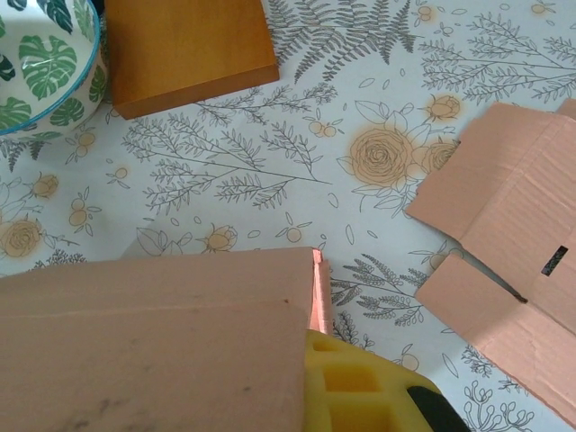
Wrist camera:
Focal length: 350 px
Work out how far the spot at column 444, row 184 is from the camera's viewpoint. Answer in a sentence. The range from the camera to the spot at column 444, row 184 is 215 millimeters.
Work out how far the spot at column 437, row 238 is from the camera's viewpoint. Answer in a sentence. The range from the camera to the spot at column 437, row 238 is 213 millimeters.
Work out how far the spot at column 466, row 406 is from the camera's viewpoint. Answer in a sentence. The range from the camera to the spot at column 466, row 406 is 187 millimeters.
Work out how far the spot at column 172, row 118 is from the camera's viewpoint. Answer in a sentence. The range from the camera to the spot at column 172, row 118 is 258 millimeters.
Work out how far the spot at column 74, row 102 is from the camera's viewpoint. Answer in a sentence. The range from the camera to the spot at column 74, row 102 is 215 millimeters.
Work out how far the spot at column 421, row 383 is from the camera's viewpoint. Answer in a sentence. The range from the camera to the spot at column 421, row 383 is 64 millimeters.
